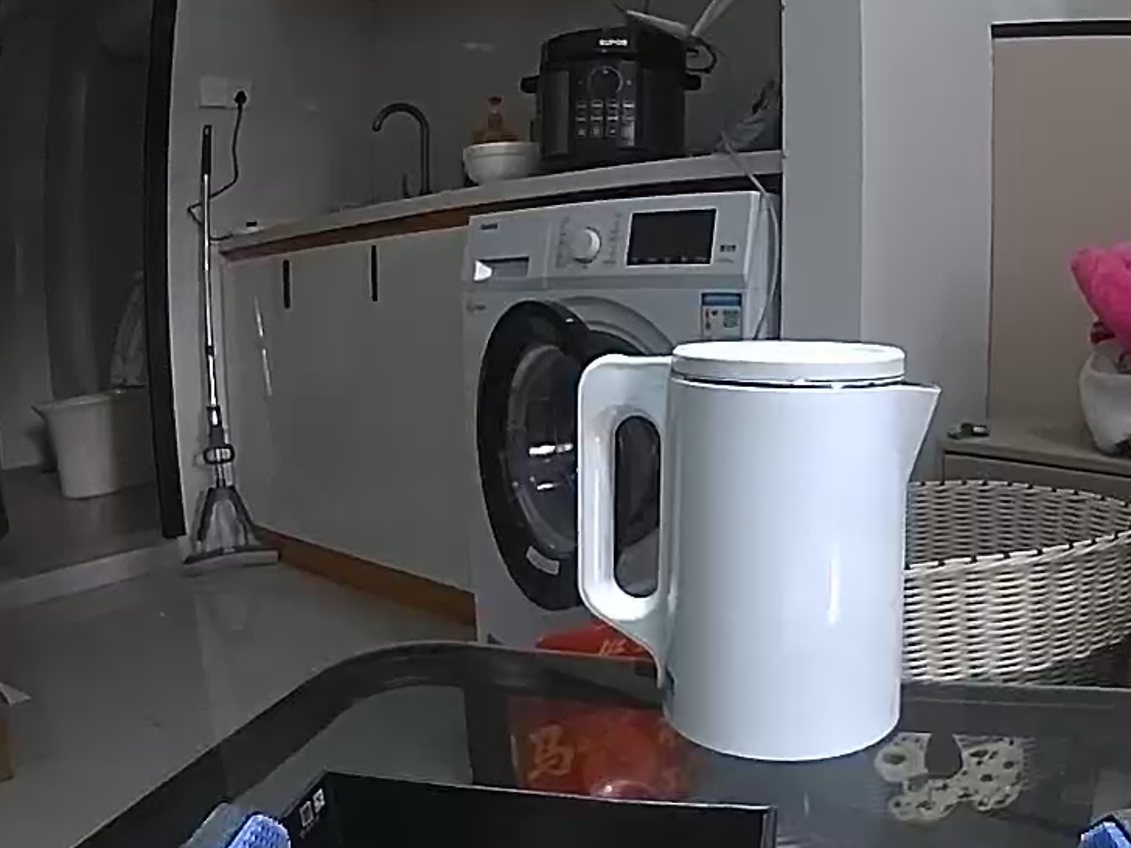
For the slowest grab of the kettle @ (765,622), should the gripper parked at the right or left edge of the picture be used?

Left

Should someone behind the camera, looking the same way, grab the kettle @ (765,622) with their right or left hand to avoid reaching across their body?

Right

